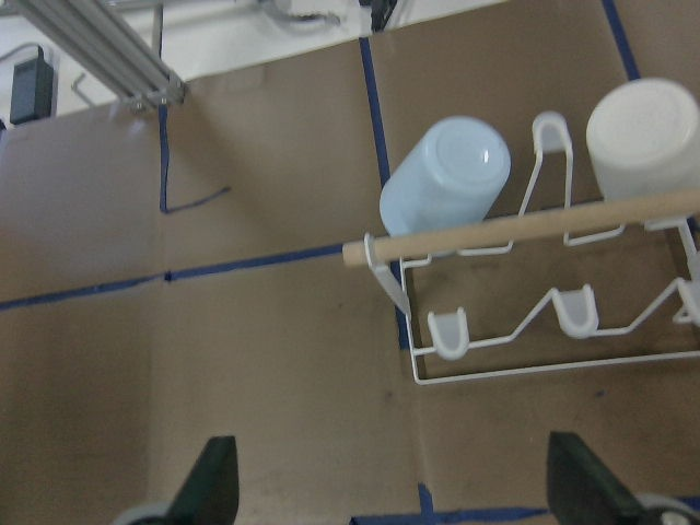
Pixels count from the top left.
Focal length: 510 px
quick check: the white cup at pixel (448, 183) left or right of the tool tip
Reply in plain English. Horizontally, the white cup at pixel (448, 183) is offset from the gripper to the right.
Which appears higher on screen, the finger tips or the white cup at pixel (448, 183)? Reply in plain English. The white cup at pixel (448, 183) is higher in the image.
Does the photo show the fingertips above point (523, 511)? Yes.
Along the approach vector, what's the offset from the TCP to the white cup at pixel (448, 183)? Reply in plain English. Along the tool axis, the white cup at pixel (448, 183) sits beyond the tool tip by 6.0 inches.
